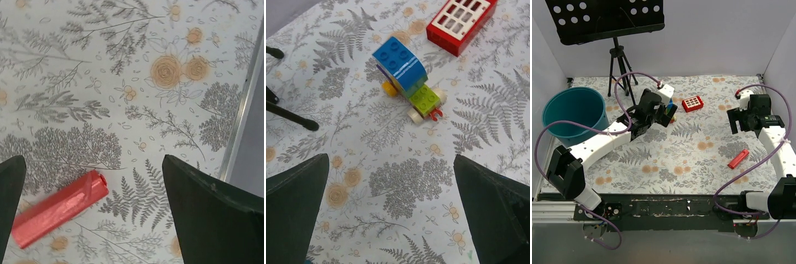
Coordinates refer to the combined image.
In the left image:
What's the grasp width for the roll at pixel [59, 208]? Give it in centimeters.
Probably around 3.4 cm.
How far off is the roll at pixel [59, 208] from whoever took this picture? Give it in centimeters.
Somewhere near 27.9 cm.
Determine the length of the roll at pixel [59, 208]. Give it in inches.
Best guess, 4.8 in.
